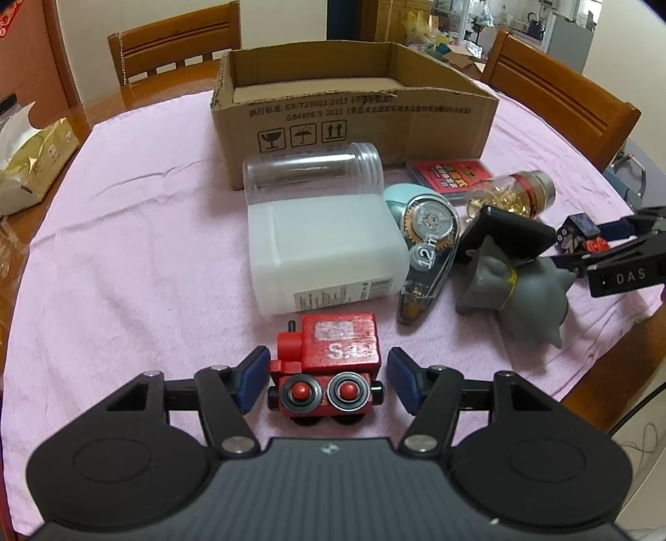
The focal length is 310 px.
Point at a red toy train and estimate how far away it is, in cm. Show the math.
Location: (324, 368)
Edge pixels: (269, 371), (379, 367)
Apparent size = sqrt((379 - 269)^2 + (371 - 367)^2) = 110 px
Real size ≈ 4.7 cm
Distance from the camera = focal length * real size / apparent size = 310 * 4.7 / 110 = 13.2 cm
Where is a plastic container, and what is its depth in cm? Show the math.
Location: (327, 243)
Edge pixels: (249, 240), (391, 216)
Apparent size = sqrt((391 - 249)^2 + (240 - 216)^2) = 144 px
Real size ≈ 8.0 cm
Distance from the camera = focal length * real size / apparent size = 310 * 8.0 / 144 = 17.2 cm
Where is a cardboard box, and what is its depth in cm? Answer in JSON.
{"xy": [290, 98], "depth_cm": 18.6}
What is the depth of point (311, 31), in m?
1.582
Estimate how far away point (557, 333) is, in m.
0.144
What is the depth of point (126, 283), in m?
0.184
